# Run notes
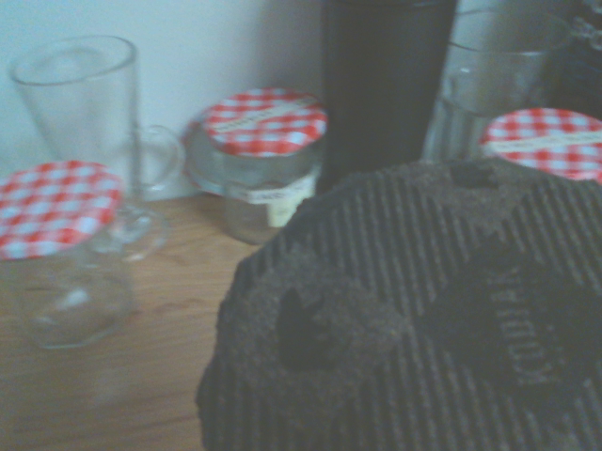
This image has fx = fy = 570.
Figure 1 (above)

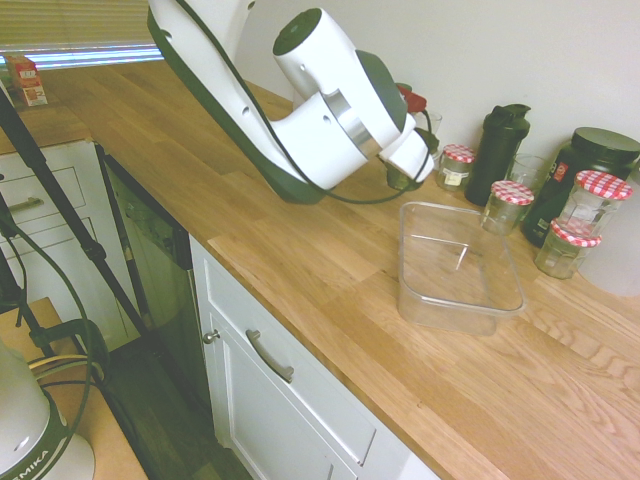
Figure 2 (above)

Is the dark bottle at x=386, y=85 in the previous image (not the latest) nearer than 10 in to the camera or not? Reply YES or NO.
NO.
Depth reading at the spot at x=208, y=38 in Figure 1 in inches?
16.6 in.
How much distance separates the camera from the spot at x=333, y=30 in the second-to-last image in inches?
13.6 in.
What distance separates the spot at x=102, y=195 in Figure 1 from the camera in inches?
12.4 in.
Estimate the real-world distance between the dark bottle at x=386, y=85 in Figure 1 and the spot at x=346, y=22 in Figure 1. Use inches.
1.9 in.
